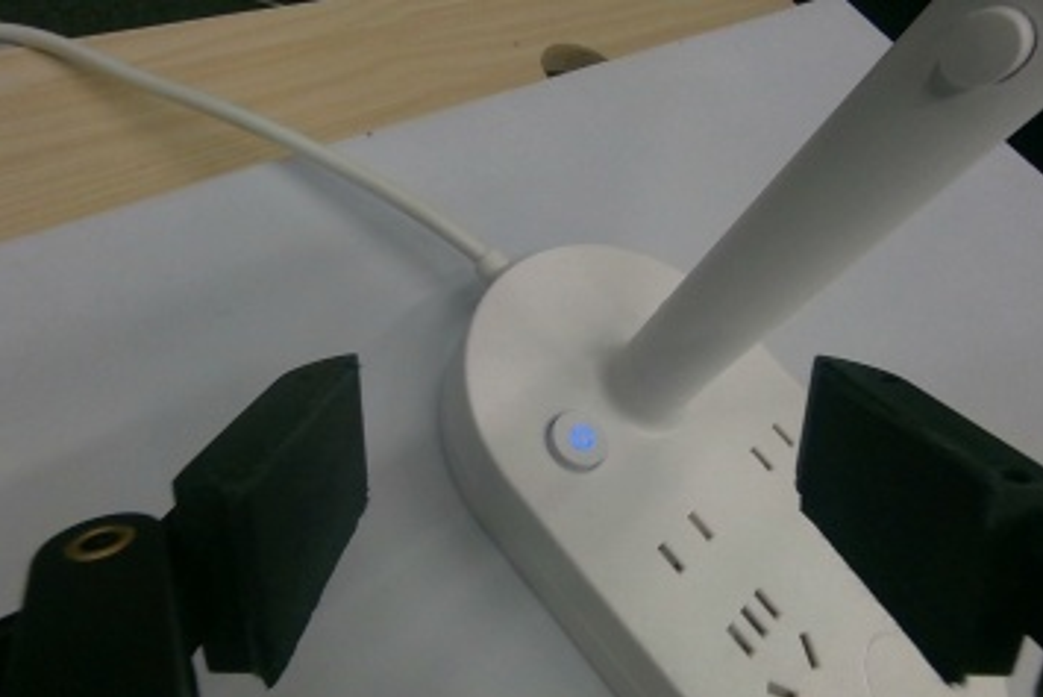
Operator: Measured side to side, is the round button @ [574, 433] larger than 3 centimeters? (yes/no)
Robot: No
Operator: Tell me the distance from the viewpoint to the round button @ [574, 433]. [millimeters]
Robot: ~161 millimeters
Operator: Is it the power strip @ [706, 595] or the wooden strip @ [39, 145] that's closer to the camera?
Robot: The power strip
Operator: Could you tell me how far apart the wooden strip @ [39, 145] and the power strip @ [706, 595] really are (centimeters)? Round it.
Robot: ~25 centimeters
